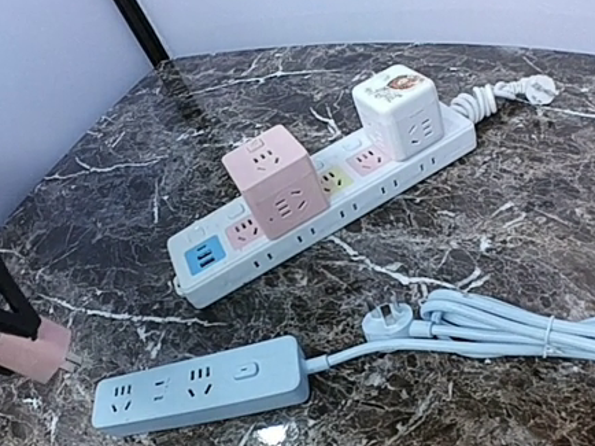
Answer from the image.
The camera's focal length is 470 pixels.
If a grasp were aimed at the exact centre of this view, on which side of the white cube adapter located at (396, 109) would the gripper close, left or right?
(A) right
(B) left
B

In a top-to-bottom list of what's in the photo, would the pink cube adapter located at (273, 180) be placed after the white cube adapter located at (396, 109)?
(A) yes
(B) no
A

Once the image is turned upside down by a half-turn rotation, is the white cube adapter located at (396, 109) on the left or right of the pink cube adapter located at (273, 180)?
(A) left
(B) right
A

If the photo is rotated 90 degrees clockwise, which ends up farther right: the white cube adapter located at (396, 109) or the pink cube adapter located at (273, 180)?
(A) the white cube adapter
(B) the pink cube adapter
A

